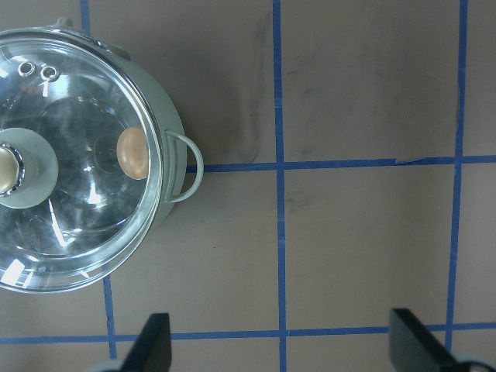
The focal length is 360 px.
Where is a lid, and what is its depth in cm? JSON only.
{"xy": [76, 215], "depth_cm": 42.0}
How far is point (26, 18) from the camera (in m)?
0.451
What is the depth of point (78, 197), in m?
0.432
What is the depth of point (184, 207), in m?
0.483
